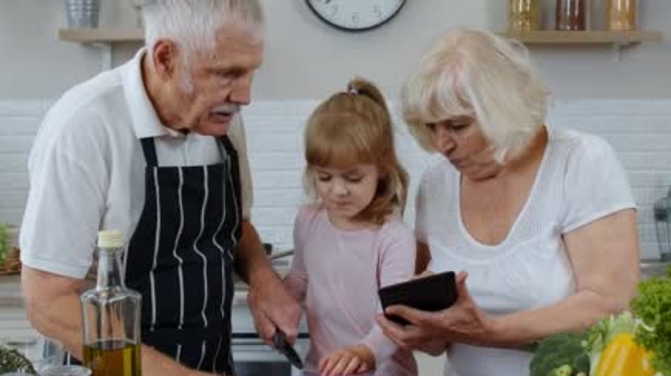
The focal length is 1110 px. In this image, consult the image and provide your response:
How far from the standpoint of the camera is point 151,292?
218 centimetres

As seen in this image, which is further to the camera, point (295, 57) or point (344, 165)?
point (295, 57)

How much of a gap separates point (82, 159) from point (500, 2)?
2652 mm

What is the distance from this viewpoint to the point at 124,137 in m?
2.11

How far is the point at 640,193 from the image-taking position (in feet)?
14.5

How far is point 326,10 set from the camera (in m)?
4.31

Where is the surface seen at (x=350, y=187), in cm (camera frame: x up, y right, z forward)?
(0, 4, 255)

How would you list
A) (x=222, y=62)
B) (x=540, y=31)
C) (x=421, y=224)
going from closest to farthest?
(x=222, y=62)
(x=421, y=224)
(x=540, y=31)

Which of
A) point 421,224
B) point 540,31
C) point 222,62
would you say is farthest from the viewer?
point 540,31

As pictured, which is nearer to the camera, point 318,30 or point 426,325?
point 426,325

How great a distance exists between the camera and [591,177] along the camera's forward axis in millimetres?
2232

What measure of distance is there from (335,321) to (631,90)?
7.50 ft

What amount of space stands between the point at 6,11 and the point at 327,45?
4.17 ft

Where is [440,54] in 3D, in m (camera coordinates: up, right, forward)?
(0.27, 0.21, 2.27)

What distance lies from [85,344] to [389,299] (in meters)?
0.74

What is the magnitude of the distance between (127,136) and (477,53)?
72 centimetres

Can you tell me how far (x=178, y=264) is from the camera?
7.26ft

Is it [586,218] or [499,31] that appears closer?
[586,218]

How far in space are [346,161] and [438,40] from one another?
1.20 feet

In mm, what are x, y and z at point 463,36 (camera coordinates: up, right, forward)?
(311, 262, 2276)

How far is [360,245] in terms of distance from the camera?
2595mm

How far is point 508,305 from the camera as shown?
90.0 inches

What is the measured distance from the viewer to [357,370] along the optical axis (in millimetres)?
2306
